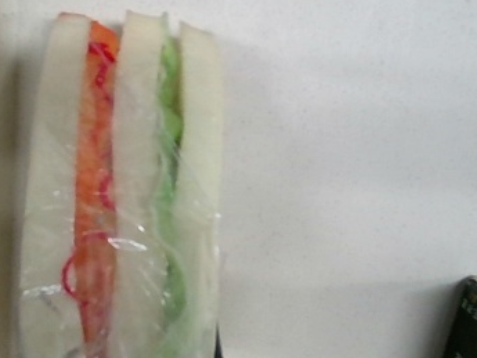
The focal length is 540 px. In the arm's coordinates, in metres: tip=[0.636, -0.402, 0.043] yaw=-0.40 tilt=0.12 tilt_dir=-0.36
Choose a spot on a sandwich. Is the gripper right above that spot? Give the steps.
Sandwich: pixel (122, 255)
Spot straight below the gripper: (161, 290)
Offset right in the image ≈ -0.011 m
Offset up in the image ≈ 0.039 m
Image right, in the arm's axes = (cos(yaw), sin(yaw)) = (cos(-0.40), sin(-0.40)) = (0.921, -0.389)
Image up, in the arm's axes = (-sin(yaw), cos(yaw)) = (0.389, 0.921)
Move = offset right * image right + offset up * image up = -0.011 * (0.921, -0.389) + 0.039 * (0.389, 0.921) = (0.005, 0.040) m
Target = tip + move = (0.636, -0.402) + (0.005, 0.040) = (0.641, -0.362) m
Length of the move = sqrt(0.005^2 + 0.040^2) = 0.040 m
Lined up (within 0.02 m)? 0.040 >= 0.02, so no
